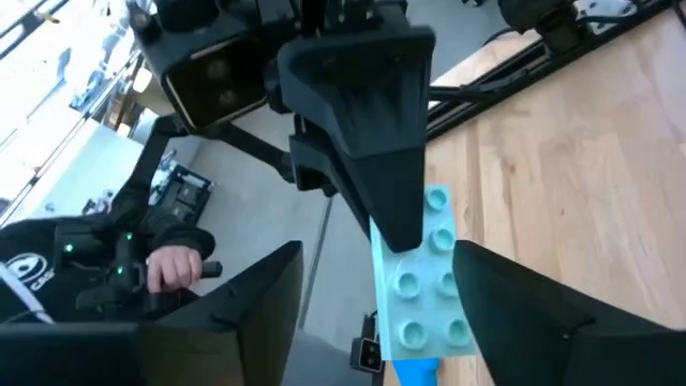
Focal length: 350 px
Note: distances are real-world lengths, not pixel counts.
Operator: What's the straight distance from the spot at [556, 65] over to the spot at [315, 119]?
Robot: The real-world distance between the spot at [556, 65] and the spot at [315, 119] is approximately 56.4 cm.
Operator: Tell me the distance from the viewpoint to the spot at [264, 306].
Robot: The distance from the camera to the spot at [264, 306] comes out to 7.0 cm.
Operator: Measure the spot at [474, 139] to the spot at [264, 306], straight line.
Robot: Between the spot at [474, 139] and the spot at [264, 306], the distance is 62.6 cm.
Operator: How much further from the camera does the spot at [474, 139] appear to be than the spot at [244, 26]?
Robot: The spot at [474, 139] is more remote from the camera than the spot at [244, 26] by 48.1 cm.
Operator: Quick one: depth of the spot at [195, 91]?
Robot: The estimated depth of the spot at [195, 91] from the camera is 15.5 cm.
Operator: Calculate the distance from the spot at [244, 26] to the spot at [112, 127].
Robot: Straight-line distance, the spot at [244, 26] to the spot at [112, 127]: 508.5 cm.
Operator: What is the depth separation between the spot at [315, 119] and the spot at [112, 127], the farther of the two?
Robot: The depth of the spot at [112, 127] exceeds that of the spot at [315, 119] by 414.5 cm.
